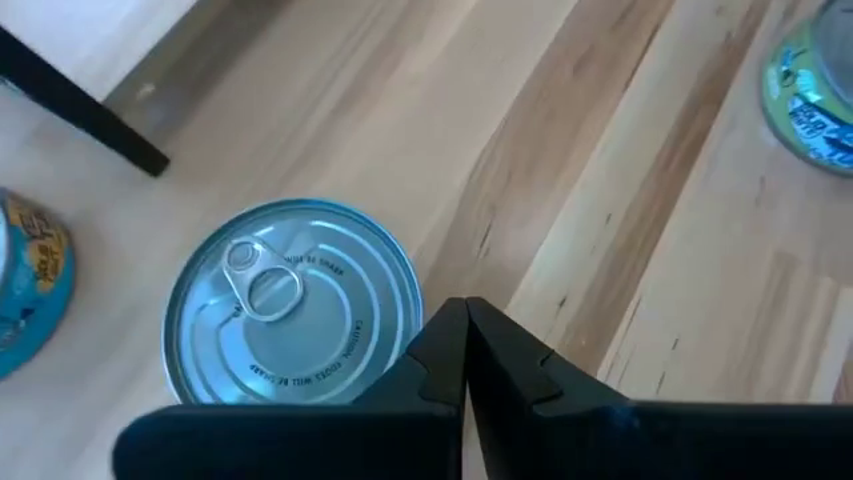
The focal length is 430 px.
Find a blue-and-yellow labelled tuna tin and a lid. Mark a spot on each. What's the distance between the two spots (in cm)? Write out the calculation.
Blue-and-yellow labelled tuna tin: pixel (36, 258), depth ~ 15.7 cm
Lid: pixel (295, 315), depth ~ 14.0 cm
Offset across the image ~ 10.2 cm
Depth offset = 15.7 - 14.0 = 1.7 cm
Distance = sqrt(offset across the image**2 + depth offset**2) = sqrt(10.2**2 + 1.7**2) = 10.3 cm
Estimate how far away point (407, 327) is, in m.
0.14
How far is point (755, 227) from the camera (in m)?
0.19
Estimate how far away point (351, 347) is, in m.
0.14
